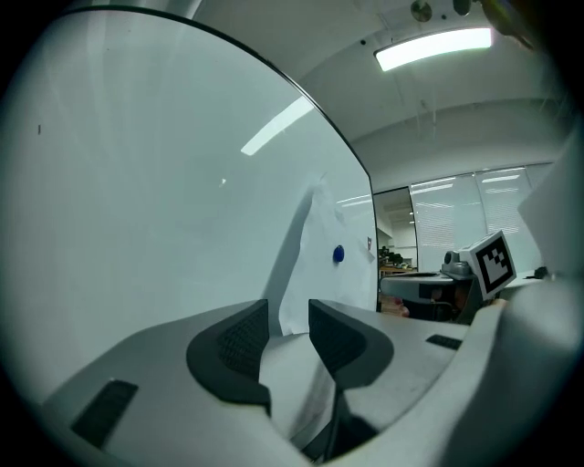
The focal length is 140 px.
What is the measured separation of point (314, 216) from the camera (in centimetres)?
19.3

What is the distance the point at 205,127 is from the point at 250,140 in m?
0.047

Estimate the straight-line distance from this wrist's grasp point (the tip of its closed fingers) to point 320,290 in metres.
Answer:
0.090

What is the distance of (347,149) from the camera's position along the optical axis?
1.221 ft

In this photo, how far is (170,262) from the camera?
72mm

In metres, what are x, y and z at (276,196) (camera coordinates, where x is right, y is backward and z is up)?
(-0.016, -0.145, 0.041)

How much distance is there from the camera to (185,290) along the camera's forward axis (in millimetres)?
76

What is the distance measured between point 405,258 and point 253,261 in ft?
10.795

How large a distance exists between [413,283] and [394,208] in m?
3.028

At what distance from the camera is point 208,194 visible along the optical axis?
0.094m

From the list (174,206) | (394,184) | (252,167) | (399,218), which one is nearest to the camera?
(174,206)

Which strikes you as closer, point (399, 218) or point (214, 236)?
point (214, 236)

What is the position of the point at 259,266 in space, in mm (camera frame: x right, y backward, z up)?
(-30, -122, -30)

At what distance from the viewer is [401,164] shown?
1.887 meters

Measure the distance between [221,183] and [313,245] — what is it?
0.436 feet

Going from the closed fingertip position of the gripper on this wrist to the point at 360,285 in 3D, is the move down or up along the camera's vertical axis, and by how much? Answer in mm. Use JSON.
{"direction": "down", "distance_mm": 82}

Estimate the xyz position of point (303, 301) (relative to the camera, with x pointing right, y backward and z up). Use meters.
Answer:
(0.014, -0.160, -0.084)

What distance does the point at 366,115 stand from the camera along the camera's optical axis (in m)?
1.717

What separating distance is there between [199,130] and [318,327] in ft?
0.620

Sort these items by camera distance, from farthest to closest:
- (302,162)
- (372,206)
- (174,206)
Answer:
1. (372,206)
2. (302,162)
3. (174,206)

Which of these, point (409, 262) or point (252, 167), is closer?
point (252, 167)

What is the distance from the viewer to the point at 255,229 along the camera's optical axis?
123mm

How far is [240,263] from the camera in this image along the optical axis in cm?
10.9

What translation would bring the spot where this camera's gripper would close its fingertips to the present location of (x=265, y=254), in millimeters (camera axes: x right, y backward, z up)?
(-33, -18, 34)

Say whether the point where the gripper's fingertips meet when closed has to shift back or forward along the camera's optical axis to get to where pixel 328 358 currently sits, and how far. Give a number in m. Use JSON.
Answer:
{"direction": "back", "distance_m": 0.034}

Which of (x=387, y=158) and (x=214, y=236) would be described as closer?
(x=214, y=236)

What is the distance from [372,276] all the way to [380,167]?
259.2cm
